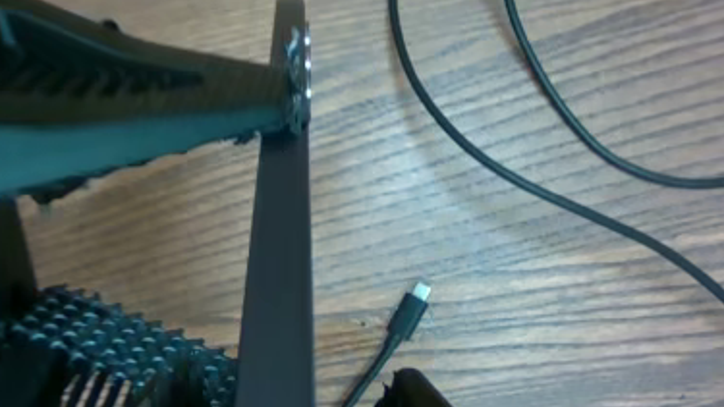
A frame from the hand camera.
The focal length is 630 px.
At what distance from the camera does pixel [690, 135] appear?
approximately 318 millimetres
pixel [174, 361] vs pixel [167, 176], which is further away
pixel [167, 176]
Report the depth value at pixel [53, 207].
approximately 325 millimetres
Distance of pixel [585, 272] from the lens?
approximately 310 millimetres
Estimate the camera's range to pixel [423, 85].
approximately 328 millimetres
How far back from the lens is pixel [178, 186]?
approximately 325 millimetres
